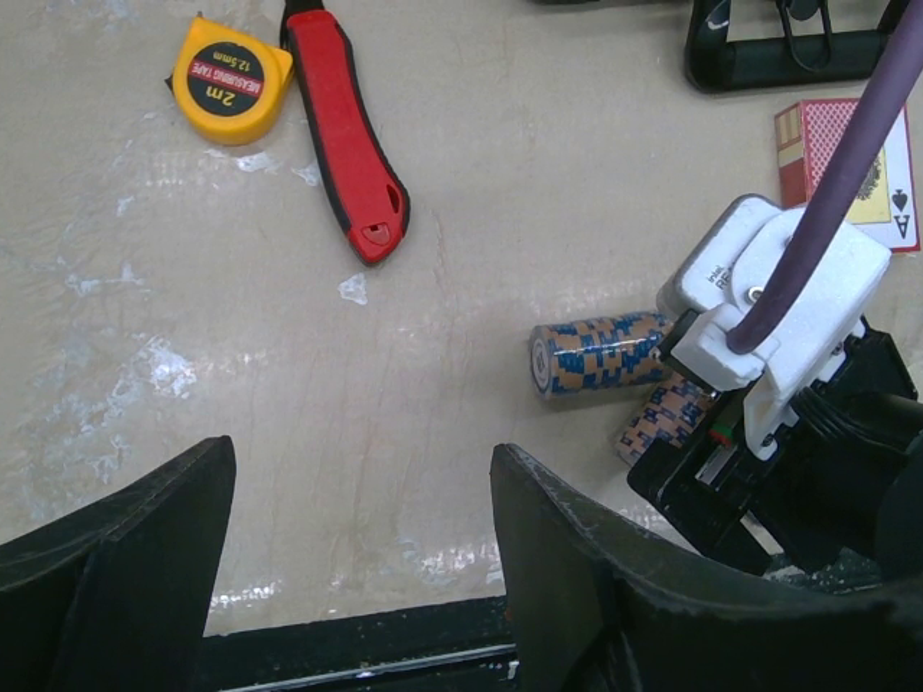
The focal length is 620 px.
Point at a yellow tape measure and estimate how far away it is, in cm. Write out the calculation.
Pixel: (230, 80)
Edge pixels: (174, 66), (281, 107)
Size in the image = sqrt((281 - 174)^2 + (107 - 66)^2) = 115 px
Actual size: about 5.8 cm
Depth = focal length * actual size / size in the image = 620 * 5.8 / 115 = 31.3 cm
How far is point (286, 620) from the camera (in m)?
0.339
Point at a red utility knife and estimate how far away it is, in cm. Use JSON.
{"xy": [369, 201], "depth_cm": 32.8}
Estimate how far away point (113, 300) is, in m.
0.337
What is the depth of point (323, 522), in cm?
34.2
